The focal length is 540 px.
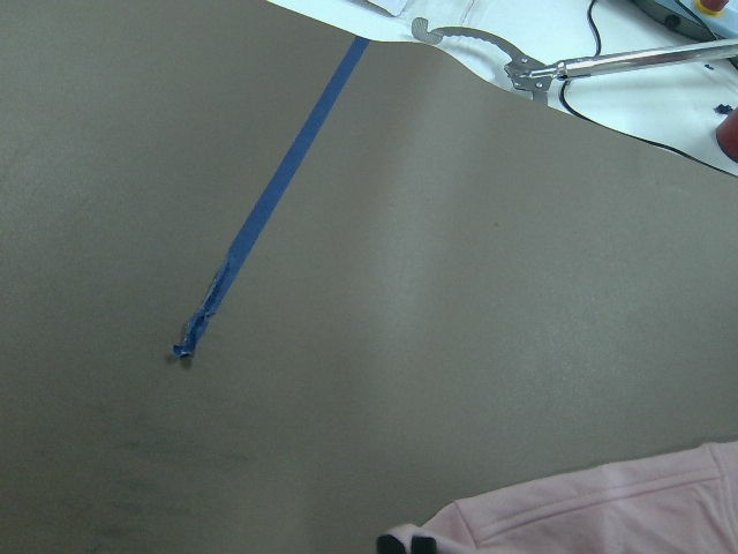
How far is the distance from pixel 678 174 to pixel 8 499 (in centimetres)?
40.6

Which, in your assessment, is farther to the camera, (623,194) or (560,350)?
(623,194)

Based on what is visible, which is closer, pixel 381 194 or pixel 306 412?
pixel 306 412

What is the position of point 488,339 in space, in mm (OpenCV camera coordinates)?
(59, 30, 268)

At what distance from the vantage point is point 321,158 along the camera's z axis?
30.9 cm

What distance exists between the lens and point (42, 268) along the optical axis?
246 millimetres

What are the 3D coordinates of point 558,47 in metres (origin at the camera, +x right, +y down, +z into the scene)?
(0.210, -0.258, 0.595)

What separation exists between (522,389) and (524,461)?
0.034 meters

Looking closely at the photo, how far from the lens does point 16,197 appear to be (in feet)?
0.859

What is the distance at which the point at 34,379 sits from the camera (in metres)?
0.221

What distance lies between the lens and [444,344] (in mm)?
263

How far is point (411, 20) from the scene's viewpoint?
1.818ft

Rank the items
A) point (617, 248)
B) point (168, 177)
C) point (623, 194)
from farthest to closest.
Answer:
point (623, 194) → point (617, 248) → point (168, 177)

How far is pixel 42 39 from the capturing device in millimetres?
318

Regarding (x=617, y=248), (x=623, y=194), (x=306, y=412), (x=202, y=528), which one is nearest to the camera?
(x=202, y=528)

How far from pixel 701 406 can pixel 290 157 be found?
0.834 feet

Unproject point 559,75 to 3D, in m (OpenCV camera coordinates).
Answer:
(0.187, -0.201, 0.527)

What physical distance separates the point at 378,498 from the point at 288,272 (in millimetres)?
113

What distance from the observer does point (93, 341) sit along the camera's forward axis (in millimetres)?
233

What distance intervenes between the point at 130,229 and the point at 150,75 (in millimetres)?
111

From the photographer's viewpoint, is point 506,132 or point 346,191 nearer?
point 346,191

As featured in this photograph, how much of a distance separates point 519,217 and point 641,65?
1.190ft

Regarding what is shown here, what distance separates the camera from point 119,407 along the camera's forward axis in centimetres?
22.1
